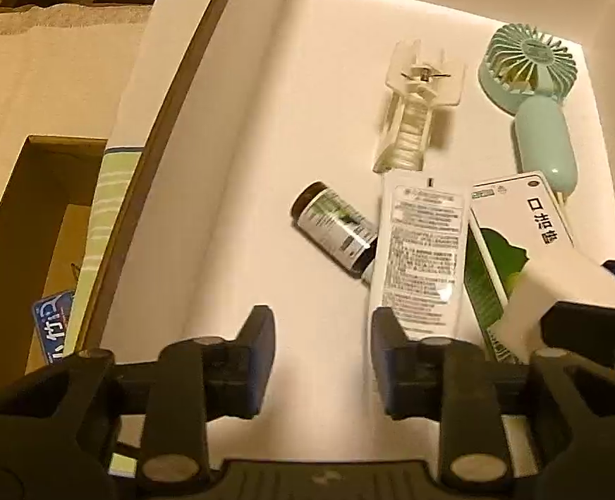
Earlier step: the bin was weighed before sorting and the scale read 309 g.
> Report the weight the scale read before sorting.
The scale read 309 g.
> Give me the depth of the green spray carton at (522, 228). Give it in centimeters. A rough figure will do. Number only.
25
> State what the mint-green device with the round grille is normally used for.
Blowing air to cool someone.
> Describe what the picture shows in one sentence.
A black two-fingered gripper is over a white-lined box holding a small dark bottle, a handheld fan, a white packet with printed text, a green and white carton and a few other items.
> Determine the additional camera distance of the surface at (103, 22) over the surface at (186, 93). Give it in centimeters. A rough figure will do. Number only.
52
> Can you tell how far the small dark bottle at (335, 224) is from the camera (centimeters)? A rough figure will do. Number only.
25
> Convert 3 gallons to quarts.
12 quarts
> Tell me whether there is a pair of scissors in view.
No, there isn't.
